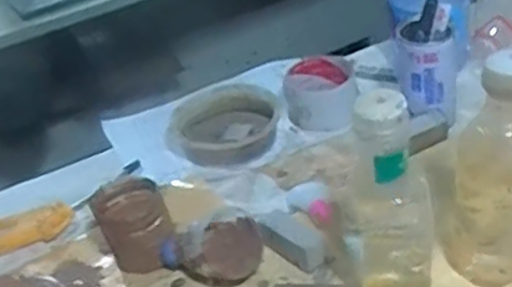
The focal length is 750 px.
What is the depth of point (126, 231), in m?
0.681
